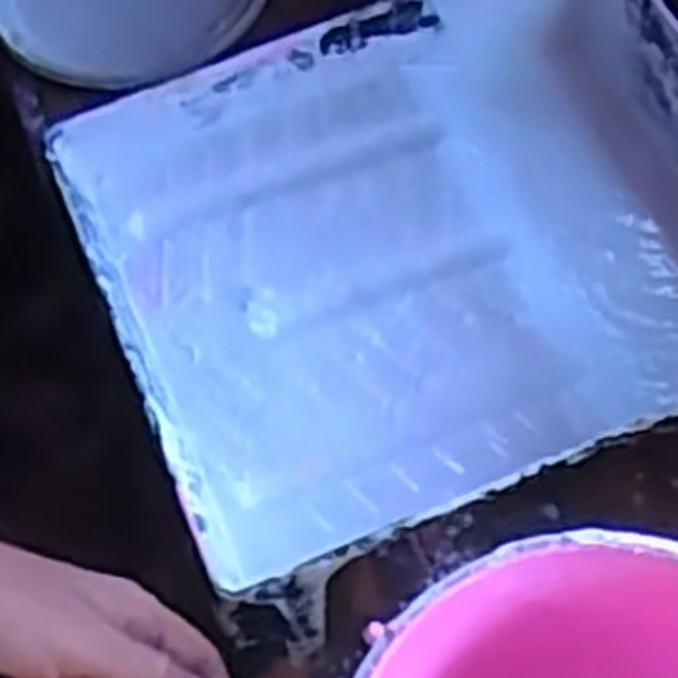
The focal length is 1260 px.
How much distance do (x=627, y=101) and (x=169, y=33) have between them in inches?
11.29

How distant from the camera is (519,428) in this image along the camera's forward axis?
61.6cm

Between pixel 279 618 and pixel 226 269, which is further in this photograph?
pixel 226 269

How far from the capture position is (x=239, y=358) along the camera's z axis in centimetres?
65.2

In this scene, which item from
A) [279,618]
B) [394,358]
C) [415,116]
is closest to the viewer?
[279,618]

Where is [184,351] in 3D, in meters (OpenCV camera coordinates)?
(-0.077, 0.006, 0.647)

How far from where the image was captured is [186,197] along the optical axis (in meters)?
0.69

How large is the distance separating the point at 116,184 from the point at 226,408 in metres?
0.15

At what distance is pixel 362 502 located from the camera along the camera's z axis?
1.966ft

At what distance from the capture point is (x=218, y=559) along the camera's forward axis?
57.3cm

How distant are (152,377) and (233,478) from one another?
0.07m

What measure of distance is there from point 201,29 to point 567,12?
0.750 ft

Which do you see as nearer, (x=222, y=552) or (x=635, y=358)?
(x=222, y=552)

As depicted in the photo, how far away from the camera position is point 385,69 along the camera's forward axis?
72.4 centimetres

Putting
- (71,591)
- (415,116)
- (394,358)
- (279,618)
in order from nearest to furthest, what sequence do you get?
1. (71,591)
2. (279,618)
3. (394,358)
4. (415,116)

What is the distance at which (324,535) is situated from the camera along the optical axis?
585mm

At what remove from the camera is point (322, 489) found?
0.61 metres

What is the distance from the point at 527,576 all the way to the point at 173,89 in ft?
1.23

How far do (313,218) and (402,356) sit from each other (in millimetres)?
100

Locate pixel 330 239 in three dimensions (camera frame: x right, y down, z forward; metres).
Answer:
(-0.004, -0.053, 0.681)

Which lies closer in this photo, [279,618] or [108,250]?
[279,618]

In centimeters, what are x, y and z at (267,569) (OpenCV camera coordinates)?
(-3.1, 10.3, 56.7)

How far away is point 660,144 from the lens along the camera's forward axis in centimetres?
70.5
